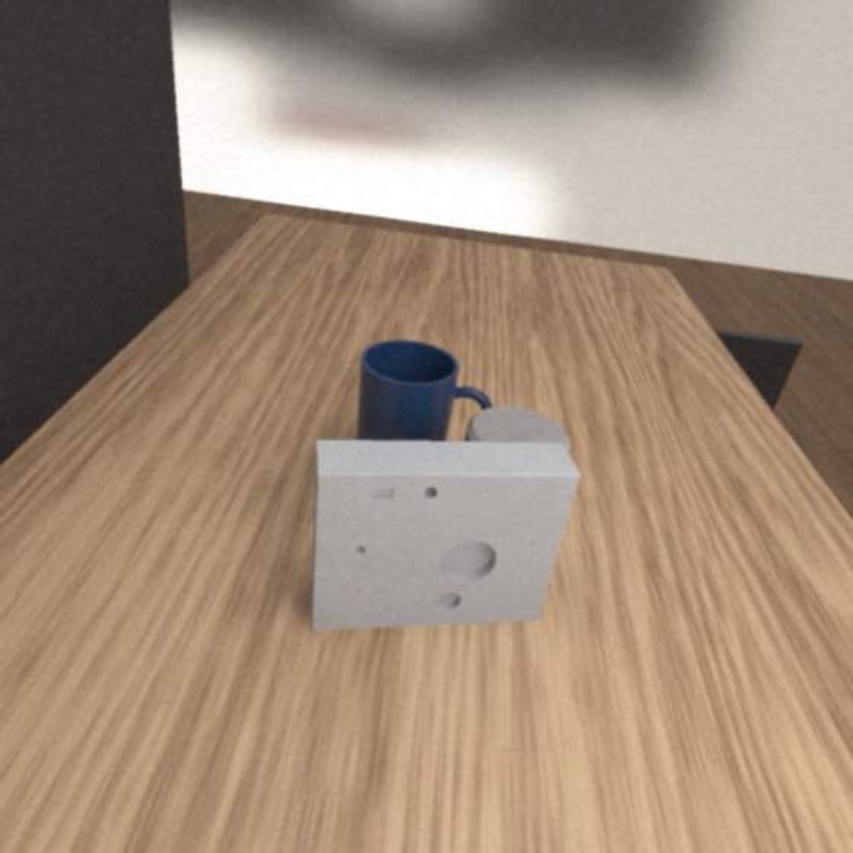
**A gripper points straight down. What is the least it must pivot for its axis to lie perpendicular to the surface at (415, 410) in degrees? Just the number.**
89

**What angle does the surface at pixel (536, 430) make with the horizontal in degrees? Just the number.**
0

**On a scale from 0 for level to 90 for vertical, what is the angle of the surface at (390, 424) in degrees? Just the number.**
89

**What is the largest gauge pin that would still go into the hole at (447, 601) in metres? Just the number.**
0.02

